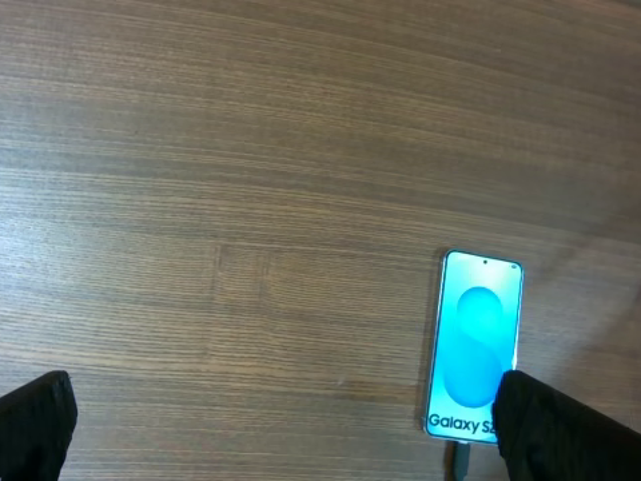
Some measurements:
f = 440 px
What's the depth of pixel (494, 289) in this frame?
362 millimeters
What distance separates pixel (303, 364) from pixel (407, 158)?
187 millimeters
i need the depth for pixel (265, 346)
321 millimeters
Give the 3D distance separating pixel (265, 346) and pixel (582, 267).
286 millimeters
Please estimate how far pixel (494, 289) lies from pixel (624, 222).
153 millimeters
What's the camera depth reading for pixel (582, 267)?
394 millimeters
